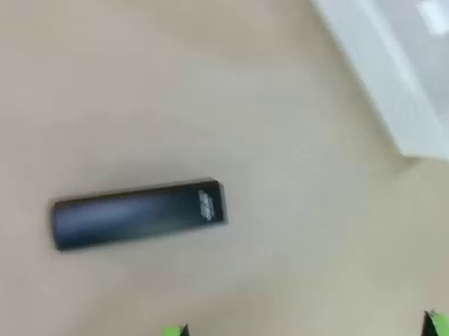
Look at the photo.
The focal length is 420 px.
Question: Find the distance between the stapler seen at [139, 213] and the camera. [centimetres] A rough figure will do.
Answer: The camera is 24 centimetres from the stapler seen at [139, 213].

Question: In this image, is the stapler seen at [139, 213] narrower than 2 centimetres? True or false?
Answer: false

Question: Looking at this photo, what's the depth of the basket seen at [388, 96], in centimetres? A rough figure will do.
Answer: 31 centimetres.

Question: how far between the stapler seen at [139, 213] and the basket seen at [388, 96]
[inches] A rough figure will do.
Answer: Estimated: 8 inches.

